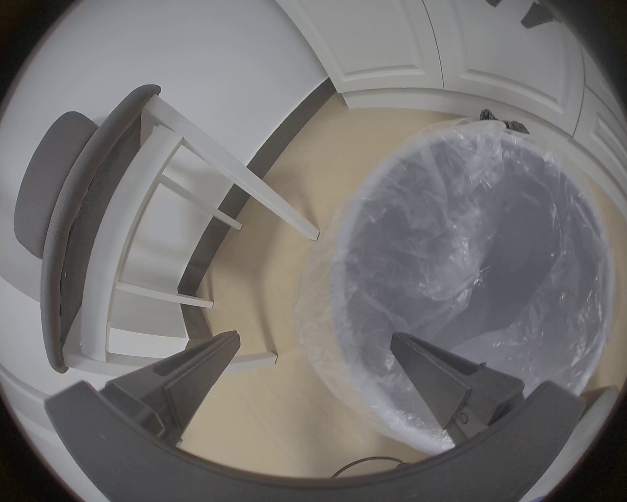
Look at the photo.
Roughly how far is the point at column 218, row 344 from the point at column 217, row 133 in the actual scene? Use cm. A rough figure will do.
72 cm
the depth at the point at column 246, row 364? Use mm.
299 mm
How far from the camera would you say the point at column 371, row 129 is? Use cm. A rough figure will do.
48 cm
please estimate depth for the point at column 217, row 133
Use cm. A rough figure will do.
50 cm
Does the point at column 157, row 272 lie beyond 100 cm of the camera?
No
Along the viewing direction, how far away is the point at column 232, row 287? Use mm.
555 mm
